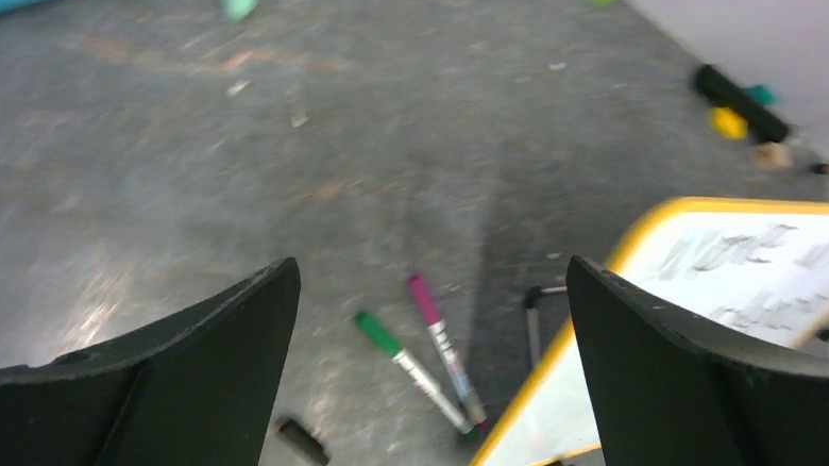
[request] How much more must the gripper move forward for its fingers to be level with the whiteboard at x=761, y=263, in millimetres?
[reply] Approx. 77 millimeters
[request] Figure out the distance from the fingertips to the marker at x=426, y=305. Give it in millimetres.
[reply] Approx. 224 millimeters
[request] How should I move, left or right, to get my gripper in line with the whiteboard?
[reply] Right
